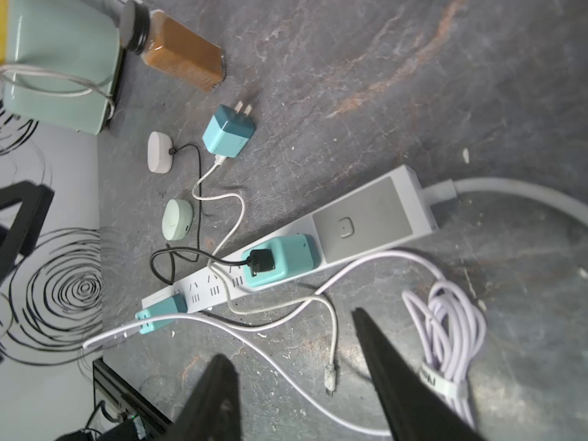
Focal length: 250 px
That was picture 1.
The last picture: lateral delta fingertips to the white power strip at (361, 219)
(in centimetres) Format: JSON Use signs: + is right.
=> {"right_cm": 5.1}
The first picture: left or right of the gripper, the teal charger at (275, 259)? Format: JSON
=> {"answer": "left"}
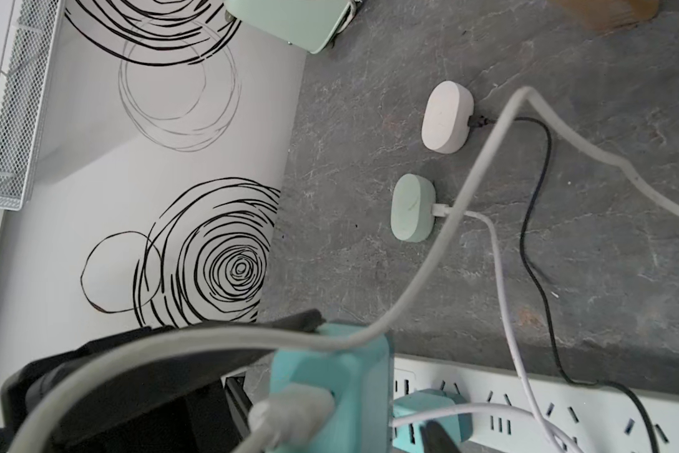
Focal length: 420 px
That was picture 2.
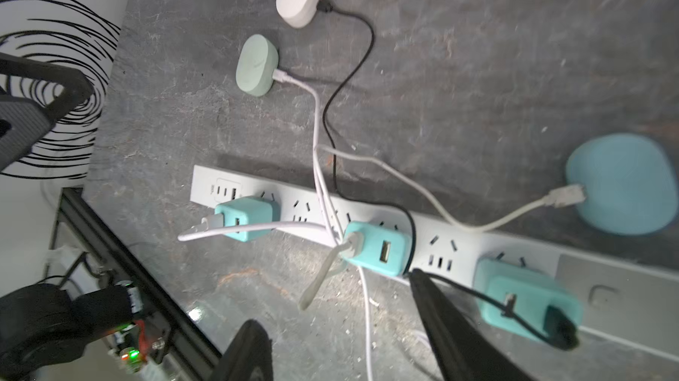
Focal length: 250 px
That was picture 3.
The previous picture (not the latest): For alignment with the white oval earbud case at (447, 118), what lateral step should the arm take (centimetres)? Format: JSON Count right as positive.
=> {"right_cm": 8.9}
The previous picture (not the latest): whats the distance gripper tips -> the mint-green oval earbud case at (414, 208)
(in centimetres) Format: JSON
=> {"answer_cm": 30.8}
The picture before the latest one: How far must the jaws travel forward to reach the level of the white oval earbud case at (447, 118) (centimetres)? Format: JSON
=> {"answer_cm": 30.8}
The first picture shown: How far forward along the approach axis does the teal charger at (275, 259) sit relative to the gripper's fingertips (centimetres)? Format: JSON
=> {"answer_cm": 9.4}
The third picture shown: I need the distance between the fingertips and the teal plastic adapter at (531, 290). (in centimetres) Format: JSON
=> {"answer_cm": 12.4}
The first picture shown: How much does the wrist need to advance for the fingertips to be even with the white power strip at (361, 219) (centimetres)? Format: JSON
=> {"answer_cm": 10.6}
